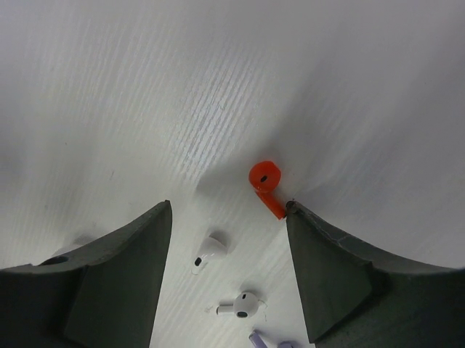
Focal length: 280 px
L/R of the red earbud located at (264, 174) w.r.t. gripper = right
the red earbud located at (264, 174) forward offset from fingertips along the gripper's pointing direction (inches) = 0.4
